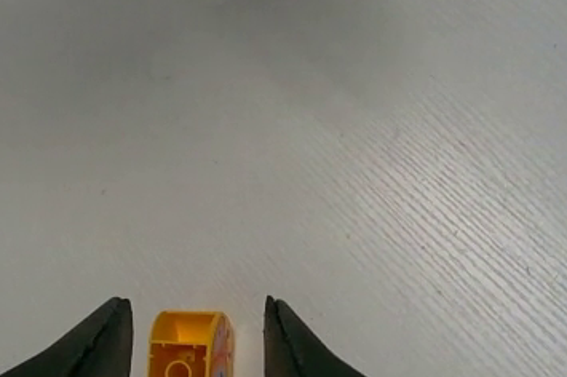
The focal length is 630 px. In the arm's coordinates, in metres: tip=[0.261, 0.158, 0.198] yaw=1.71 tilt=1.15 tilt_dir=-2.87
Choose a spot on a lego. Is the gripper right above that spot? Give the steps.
Lego: pixel (189, 342)
Going straight down, the gripper lands at: (311, 361)
Offset right in the image ≈ -0.054 m
Offset up in the image ≈ 0.007 m
Image right, in the arm's axes = (cos(yaw), sin(yaw)) = (cos(1.71), sin(1.71)) = (-0.139, 0.990)
Image up, in the arm's axes = (-sin(yaw), cos(yaw)) = (-0.990, -0.139)
Move = offset right × image right + offset up × image up = -0.054 × (-0.139, 0.990) + 0.007 × (-0.990, -0.139) = (0.001, -0.054) m
Goal = tip + move = (0.261, 0.158) + (0.001, -0.054) = (0.262, 0.104) m
Length of the move = √(0.001² + (-0.054)²) = 0.054 m
Lined up (within 0.02 m)? 0.054 ≥ 0.02, so no
